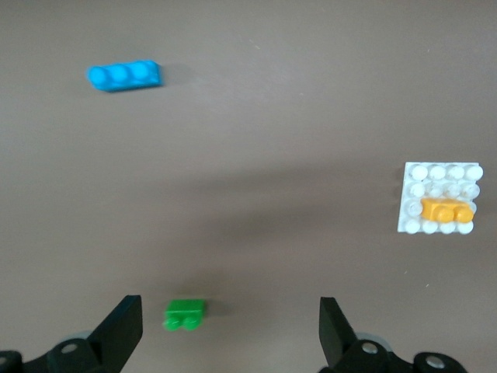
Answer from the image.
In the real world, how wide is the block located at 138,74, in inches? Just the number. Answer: 1.5
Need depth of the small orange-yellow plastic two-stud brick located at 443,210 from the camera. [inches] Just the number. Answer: 19.0
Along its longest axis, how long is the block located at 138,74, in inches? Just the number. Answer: 4.0
